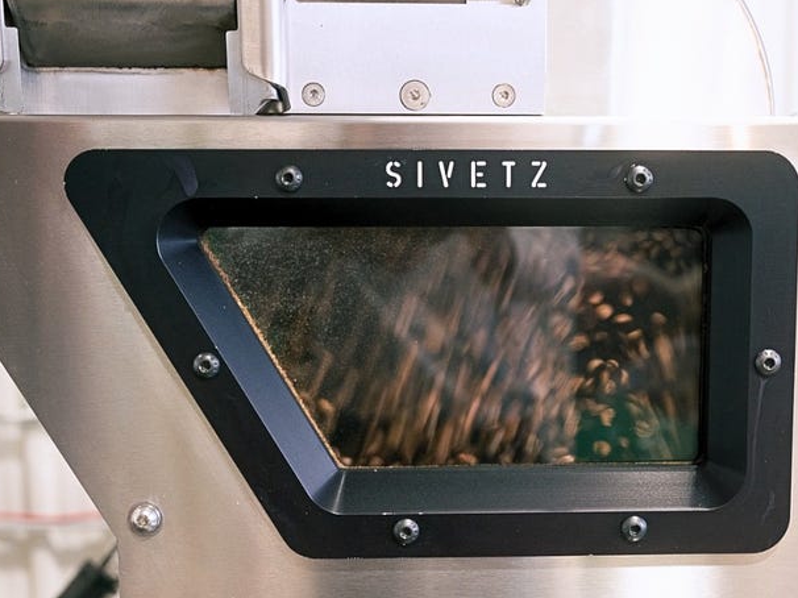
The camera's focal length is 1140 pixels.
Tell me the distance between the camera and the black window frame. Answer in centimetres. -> 62.7
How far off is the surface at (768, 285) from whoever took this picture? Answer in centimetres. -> 60.9
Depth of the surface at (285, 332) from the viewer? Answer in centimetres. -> 63.4
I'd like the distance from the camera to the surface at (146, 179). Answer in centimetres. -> 59.3
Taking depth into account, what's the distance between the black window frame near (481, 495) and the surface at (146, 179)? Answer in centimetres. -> 24.5
